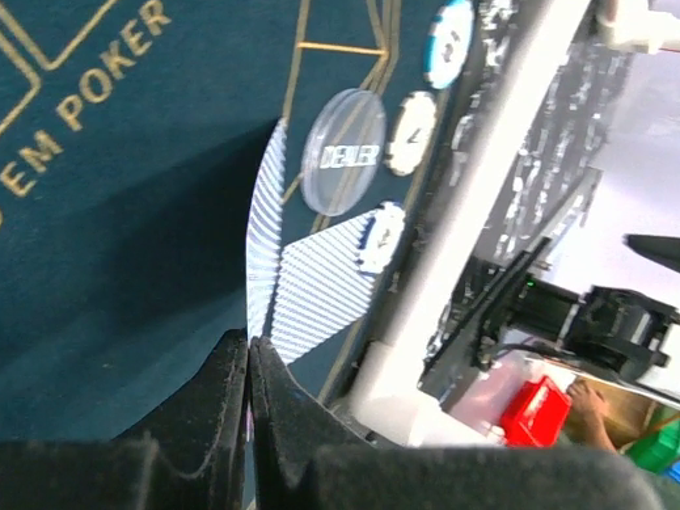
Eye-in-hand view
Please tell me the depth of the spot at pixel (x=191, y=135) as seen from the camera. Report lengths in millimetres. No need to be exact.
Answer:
157
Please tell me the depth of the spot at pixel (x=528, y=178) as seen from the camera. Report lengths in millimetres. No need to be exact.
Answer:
545
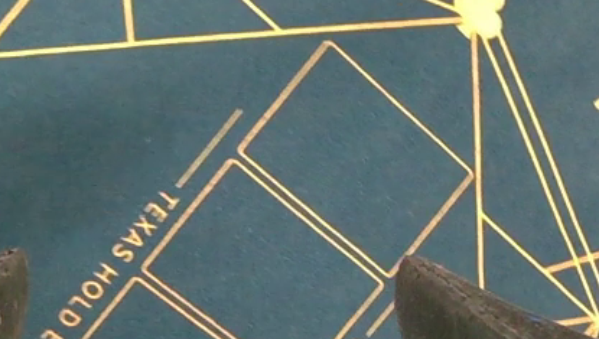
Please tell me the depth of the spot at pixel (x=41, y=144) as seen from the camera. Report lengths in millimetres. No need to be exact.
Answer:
236
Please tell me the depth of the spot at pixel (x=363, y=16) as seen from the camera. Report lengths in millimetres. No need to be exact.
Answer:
267
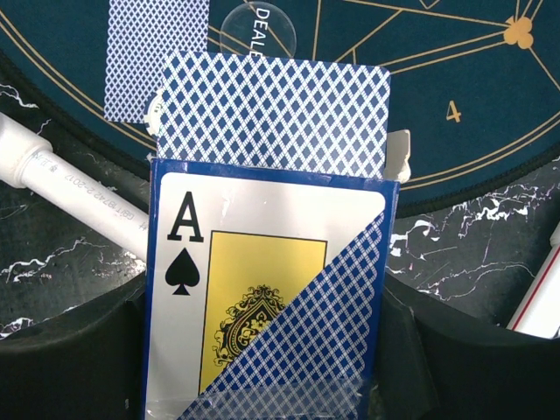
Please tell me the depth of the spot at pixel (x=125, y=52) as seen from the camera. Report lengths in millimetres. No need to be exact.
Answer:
241
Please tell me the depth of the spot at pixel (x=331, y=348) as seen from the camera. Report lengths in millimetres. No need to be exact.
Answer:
103
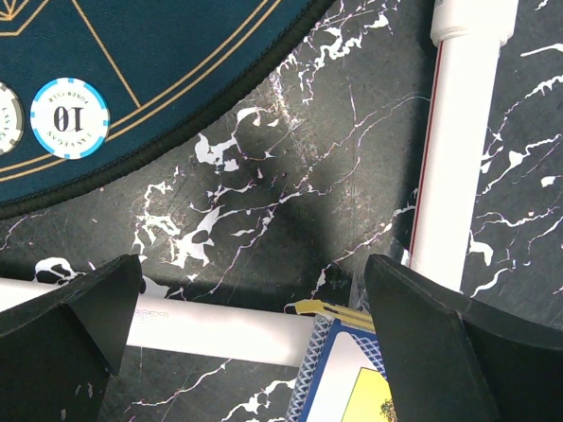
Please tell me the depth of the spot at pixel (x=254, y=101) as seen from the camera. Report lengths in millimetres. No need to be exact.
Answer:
207
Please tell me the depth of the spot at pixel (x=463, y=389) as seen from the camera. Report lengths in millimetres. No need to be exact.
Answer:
83
